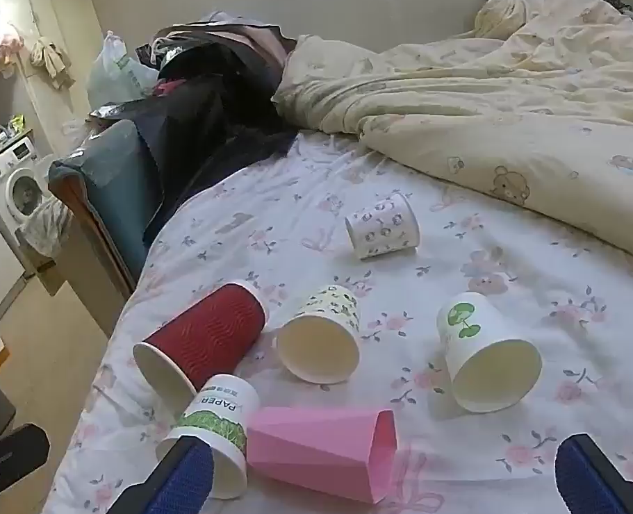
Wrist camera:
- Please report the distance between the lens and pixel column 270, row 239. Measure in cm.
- Approximately 58.8 cm
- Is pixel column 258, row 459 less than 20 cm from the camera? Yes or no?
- No
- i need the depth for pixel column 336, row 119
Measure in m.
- Approximately 0.874 m
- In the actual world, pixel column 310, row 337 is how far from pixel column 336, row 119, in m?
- Approximately 0.636 m
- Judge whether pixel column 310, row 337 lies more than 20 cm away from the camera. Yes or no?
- Yes
